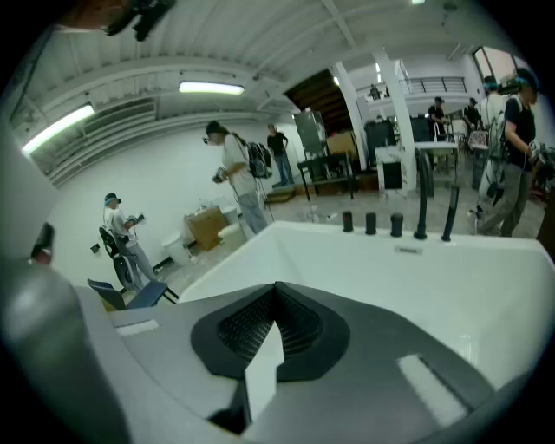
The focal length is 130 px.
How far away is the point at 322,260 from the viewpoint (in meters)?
0.672

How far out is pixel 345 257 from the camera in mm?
589

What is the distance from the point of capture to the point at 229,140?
1.085 meters

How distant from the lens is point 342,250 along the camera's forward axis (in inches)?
23.47

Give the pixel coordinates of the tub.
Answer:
(373,260)
